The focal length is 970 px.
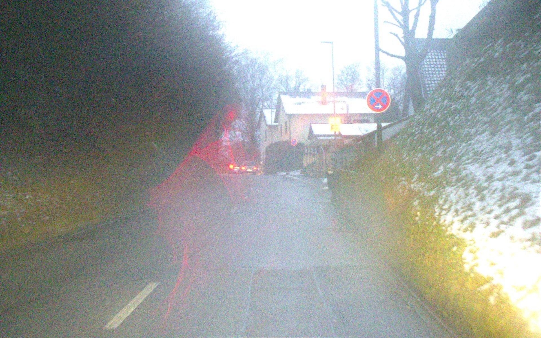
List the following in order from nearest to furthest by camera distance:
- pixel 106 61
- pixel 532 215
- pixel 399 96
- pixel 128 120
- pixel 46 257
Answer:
1. pixel 532 215
2. pixel 46 257
3. pixel 399 96
4. pixel 106 61
5. pixel 128 120

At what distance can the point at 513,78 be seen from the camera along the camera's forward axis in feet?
43.2

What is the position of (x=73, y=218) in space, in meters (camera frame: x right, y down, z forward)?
(-4.09, 1.10, 20.28)

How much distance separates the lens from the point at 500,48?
15892 mm

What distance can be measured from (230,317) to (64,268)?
200 inches

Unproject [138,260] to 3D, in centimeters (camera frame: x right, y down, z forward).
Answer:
(-195, 141, 1444)

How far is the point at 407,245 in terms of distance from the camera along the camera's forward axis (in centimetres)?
1241

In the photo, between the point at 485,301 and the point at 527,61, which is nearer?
the point at 485,301

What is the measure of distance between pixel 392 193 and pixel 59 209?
730cm

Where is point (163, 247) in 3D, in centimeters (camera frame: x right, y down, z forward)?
(-178, 138, 1644)

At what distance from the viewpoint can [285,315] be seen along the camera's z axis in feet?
30.5

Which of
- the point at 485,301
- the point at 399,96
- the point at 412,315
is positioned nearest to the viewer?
the point at 485,301

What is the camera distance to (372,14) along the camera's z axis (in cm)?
2343

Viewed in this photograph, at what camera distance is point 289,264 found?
46.4ft

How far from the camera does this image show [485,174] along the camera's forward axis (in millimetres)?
10586

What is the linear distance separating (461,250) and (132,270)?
539 cm

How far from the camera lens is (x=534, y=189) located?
862 cm

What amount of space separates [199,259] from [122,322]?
17.6ft

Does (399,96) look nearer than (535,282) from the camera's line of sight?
No

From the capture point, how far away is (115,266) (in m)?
13.8

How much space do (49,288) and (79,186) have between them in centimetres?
1198

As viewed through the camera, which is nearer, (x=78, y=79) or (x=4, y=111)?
(x=4, y=111)

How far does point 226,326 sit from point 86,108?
70.2 feet
